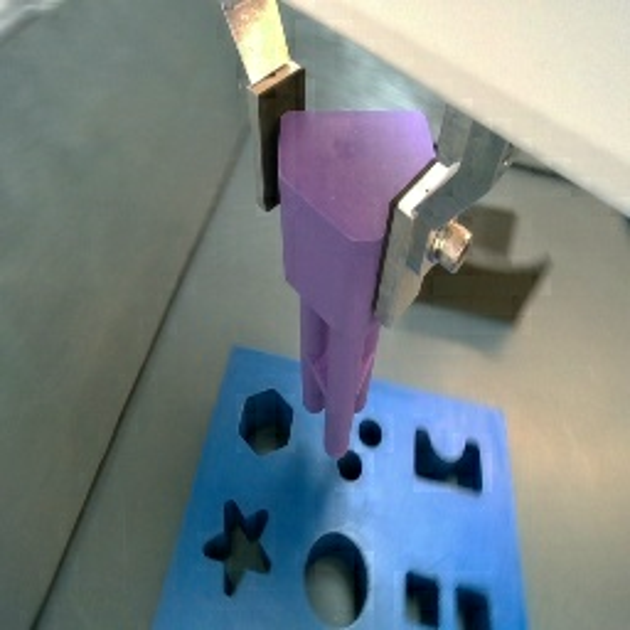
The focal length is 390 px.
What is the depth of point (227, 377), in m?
0.31
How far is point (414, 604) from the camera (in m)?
0.27
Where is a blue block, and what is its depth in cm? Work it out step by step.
Location: (422, 515)
Opposite edges: (195, 489), (510, 489)
Size in pixels = 510 − 195 = 315 px
Real size ≈ 22.7 cm
Distance = focal length × real size ÷ size in pixels = 390 × 22.7 ÷ 315 = 28.1 cm
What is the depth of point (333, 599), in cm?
28.0
